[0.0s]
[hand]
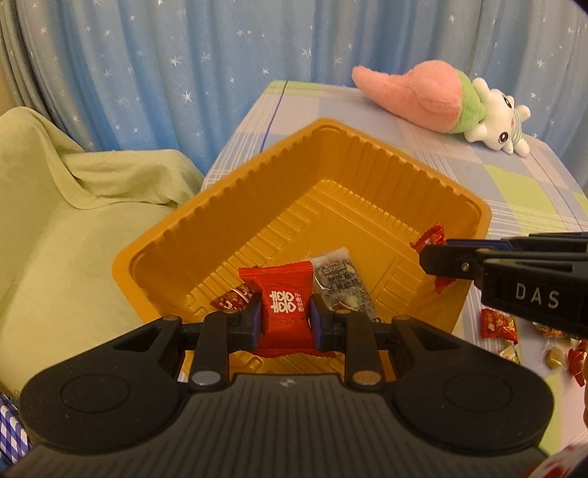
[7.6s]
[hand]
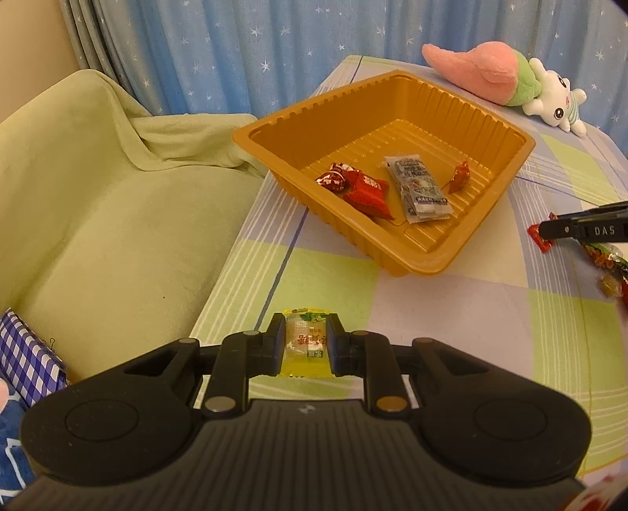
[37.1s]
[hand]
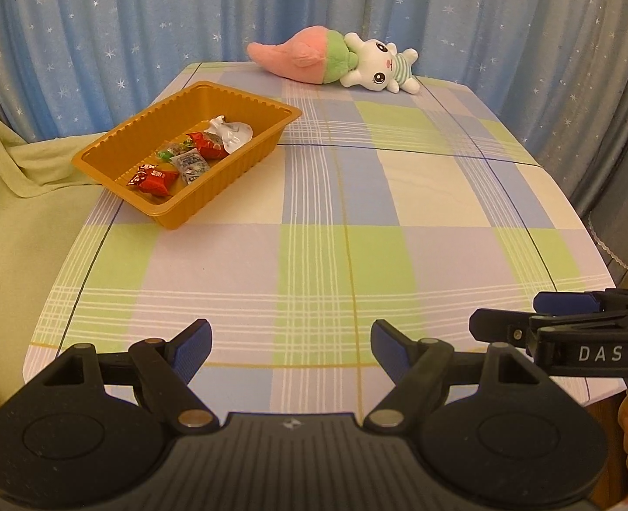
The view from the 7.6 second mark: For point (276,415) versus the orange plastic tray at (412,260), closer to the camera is point (276,415).
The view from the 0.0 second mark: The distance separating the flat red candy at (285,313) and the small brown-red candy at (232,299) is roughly 89 mm.
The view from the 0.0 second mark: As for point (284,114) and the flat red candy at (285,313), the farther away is point (284,114).
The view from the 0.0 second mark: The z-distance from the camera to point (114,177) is 724 mm.
